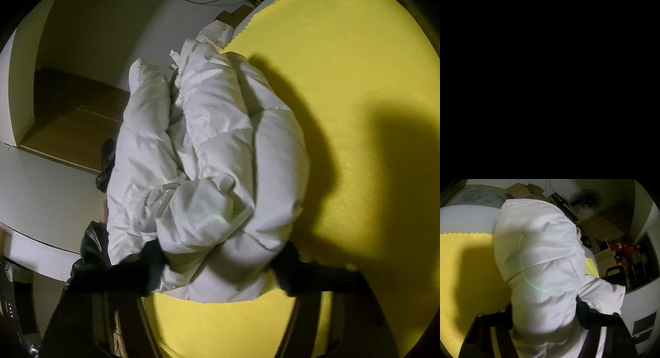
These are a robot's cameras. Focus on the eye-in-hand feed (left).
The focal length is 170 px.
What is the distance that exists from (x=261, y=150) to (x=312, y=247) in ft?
0.305

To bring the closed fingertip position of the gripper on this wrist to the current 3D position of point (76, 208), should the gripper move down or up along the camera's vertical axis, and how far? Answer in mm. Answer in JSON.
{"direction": "down", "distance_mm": 122}

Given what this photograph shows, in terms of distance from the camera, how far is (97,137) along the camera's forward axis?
3.542 feet

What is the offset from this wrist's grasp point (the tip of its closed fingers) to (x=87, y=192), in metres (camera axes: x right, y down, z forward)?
(-0.830, 0.031, 0.710)

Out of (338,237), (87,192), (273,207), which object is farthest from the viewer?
(87,192)

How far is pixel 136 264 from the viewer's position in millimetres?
69

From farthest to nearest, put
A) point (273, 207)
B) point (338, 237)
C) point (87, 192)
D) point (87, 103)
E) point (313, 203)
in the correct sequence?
point (87, 103) > point (87, 192) > point (313, 203) > point (338, 237) > point (273, 207)

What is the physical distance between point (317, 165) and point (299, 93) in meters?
0.090

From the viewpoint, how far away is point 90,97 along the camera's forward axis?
3.874 feet

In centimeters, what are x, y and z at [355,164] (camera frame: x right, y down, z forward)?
(11.0, -1.4, 10.2)

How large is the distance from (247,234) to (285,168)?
0.040 m

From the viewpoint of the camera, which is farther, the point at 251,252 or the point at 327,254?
the point at 327,254

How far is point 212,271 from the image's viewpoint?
8.8 centimetres

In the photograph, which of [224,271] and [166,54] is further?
[166,54]

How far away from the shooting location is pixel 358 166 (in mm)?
100

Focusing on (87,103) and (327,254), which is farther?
(87,103)

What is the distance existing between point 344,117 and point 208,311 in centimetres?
26.0

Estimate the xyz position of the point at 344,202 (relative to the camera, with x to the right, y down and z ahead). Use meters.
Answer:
(0.099, 0.016, 0.105)

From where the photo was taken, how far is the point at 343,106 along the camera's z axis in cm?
11.4

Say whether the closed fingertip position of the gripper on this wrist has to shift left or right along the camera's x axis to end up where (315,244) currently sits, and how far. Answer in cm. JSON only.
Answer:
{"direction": "right", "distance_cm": 7.8}

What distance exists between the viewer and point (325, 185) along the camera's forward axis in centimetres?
12.2

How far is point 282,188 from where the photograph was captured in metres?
0.080

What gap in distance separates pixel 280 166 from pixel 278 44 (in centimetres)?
26.2

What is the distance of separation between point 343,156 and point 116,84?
2159 millimetres

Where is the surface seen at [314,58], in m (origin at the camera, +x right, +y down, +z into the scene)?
(0.119, -0.153, 0.144)

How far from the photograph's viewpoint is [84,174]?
878 mm

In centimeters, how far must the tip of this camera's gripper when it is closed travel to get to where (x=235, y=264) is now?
4.6
